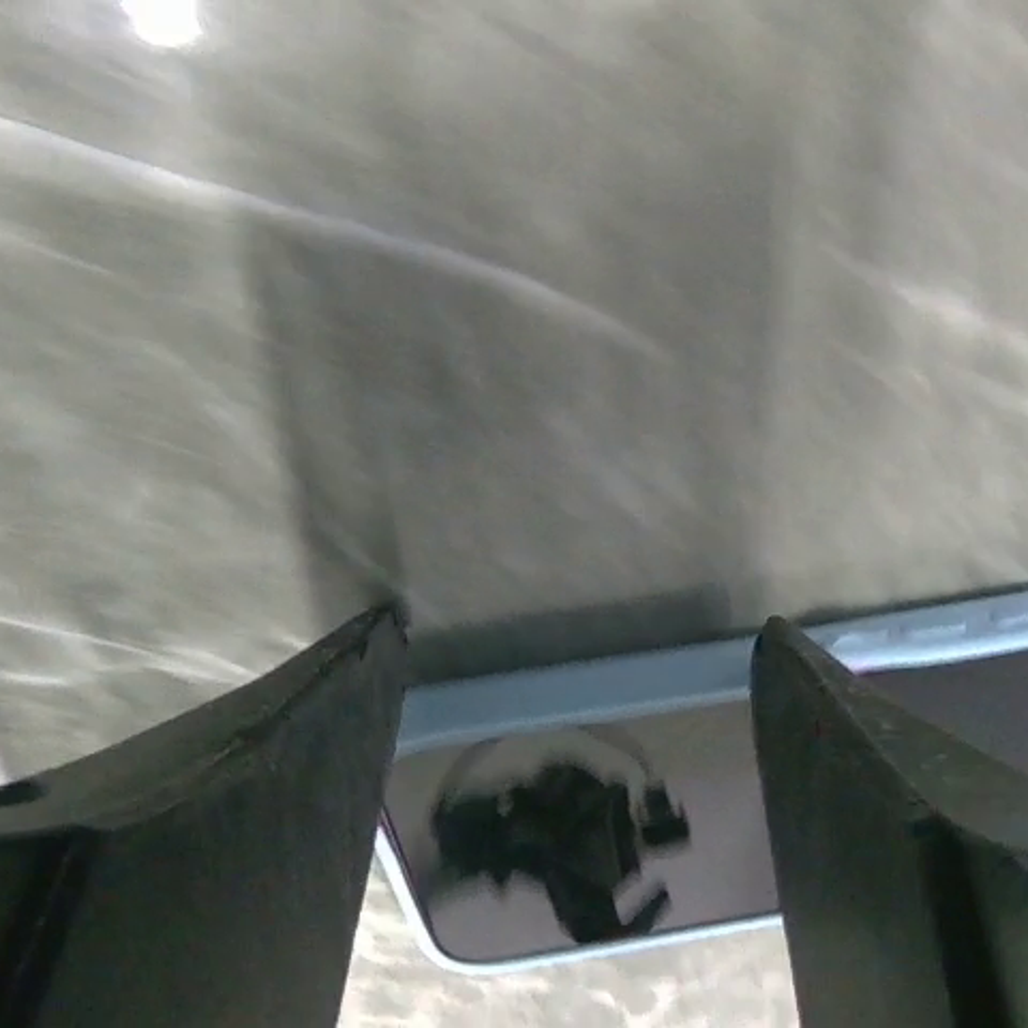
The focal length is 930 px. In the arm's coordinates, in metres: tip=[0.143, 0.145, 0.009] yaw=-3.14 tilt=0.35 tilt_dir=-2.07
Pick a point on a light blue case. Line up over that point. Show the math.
Light blue case: at (909, 645)
Where the gripper would land: (572, 605)
Gap right in the picture ~ 0.058 m
Gap up in the picture ~ -0.009 m
Picture right, in the arm's axes = (cos(yaw), sin(yaw)) = (cos(-3.14), sin(-3.14)) = (-1.000, -0.002)
Picture up, in the arm's axes = (-sin(yaw), cos(yaw)) = (0.002, -1.000)
Move = gap right * picture right + gap up * picture up = 0.058 * (-1.000, -0.002) + (-0.009) * (0.002, -1.000) = (-0.058, 0.009) m
New position = tip + move = (0.143, 0.145) + (-0.058, 0.009) = (0.085, 0.154) m
Length of the move = sqrt((-0.058)**2 + 0.009**2) = 0.059 m
Lined up before the move (within 0.02 m)? 0.059 >= 0.02, so no
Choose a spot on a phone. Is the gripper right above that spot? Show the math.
Phone: at (585, 823)
Where the gripper would land: (572, 605)
Gap right in the picture ~ 0.000 m
Gap up in the picture ~ -0.042 m
Picture right, in the arm's axes = (cos(yaw), sin(yaw)) = (cos(-3.14), sin(-3.14)) = (-1.000, -0.002)
Picture up, in the arm's axes = (-sin(yaw), cos(yaw)) = (0.002, -1.000)
Move = gap right * picture right + gap up * picture up = 0.000 * (-1.000, -0.002) + (-0.042) * (0.002, -1.000) = (0.000, 0.042) m
New position = tip + move = (0.143, 0.145) + (0.000, 0.042) = (0.143, 0.187) m
Length of the move = sqrt(0.000**2 + 0.042**2) = 0.042 m
Lined up (within 0.02 m)? 0.042 >= 0.02, so no
